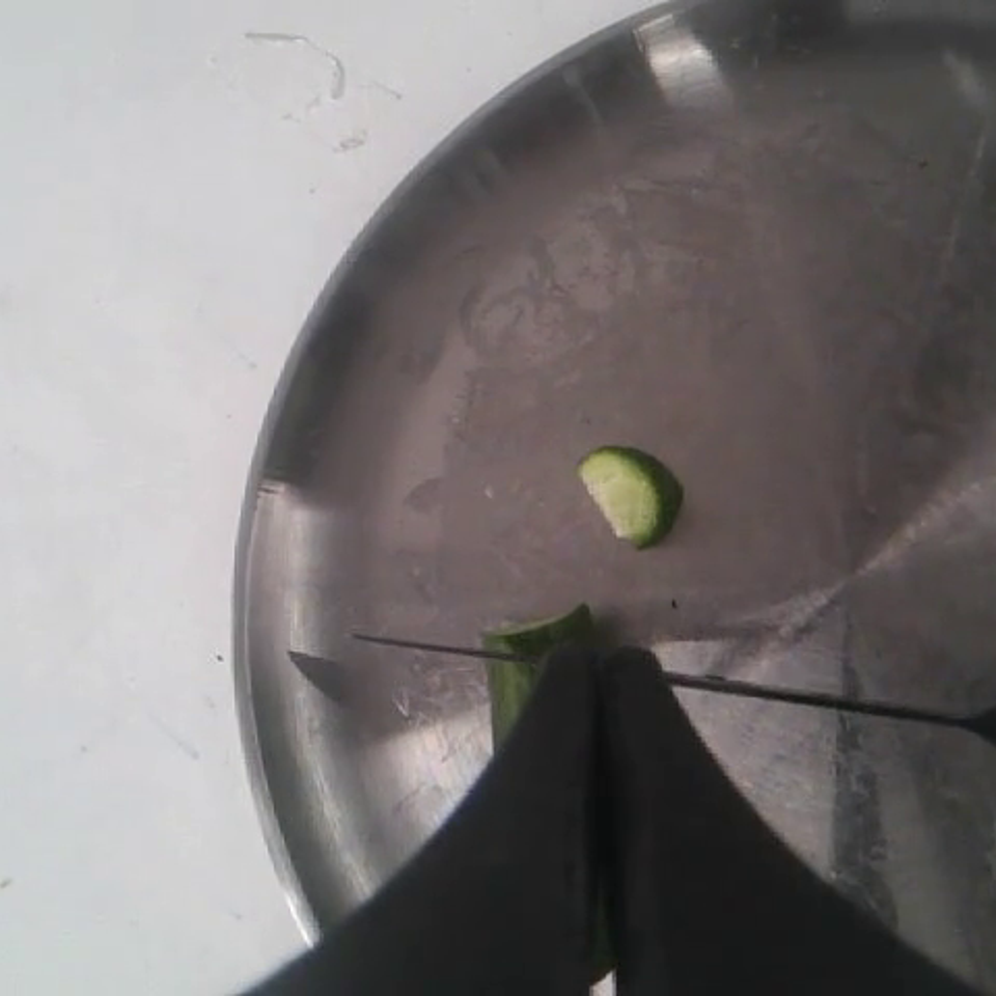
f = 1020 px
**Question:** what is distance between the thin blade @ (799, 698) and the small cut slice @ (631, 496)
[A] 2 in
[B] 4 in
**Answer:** [A]

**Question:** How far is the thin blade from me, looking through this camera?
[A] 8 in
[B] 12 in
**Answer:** [A]

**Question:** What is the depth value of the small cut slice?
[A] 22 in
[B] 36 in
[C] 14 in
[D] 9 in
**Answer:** [D]

